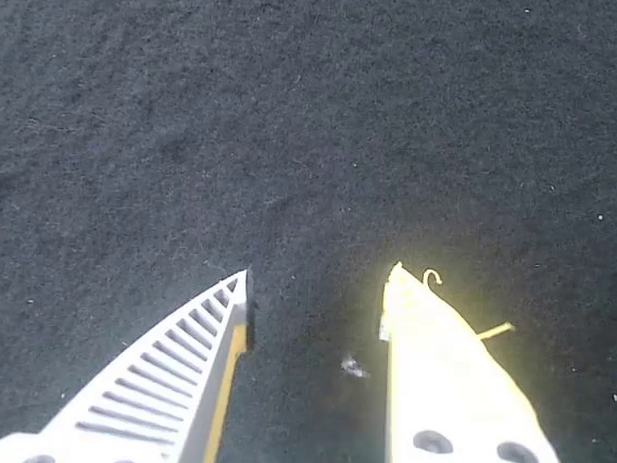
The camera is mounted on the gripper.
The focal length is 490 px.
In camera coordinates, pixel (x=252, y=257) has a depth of 171 millimeters.
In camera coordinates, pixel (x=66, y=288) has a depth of 166 millimeters.
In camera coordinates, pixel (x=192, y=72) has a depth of 197 millimeters.
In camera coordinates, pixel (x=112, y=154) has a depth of 183 millimeters.
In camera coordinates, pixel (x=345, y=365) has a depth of 159 millimeters.
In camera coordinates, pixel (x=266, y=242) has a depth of 173 millimeters.
